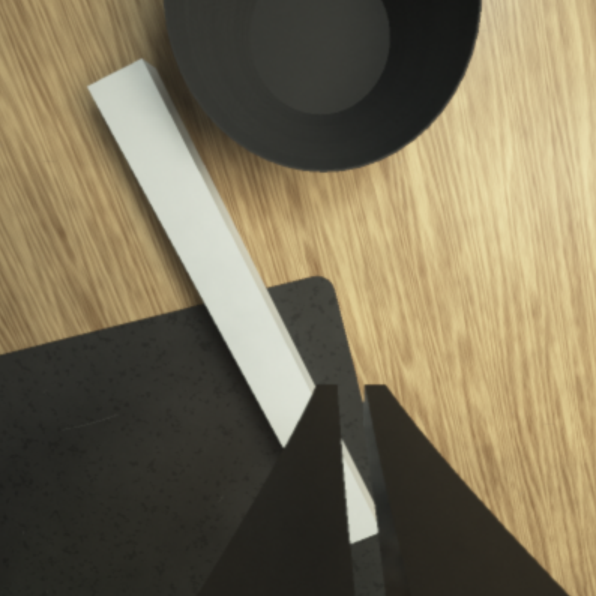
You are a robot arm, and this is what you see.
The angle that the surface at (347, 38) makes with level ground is 0°.
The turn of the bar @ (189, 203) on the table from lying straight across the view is 65°.
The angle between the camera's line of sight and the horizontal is 75°.
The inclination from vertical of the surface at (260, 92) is 34°.
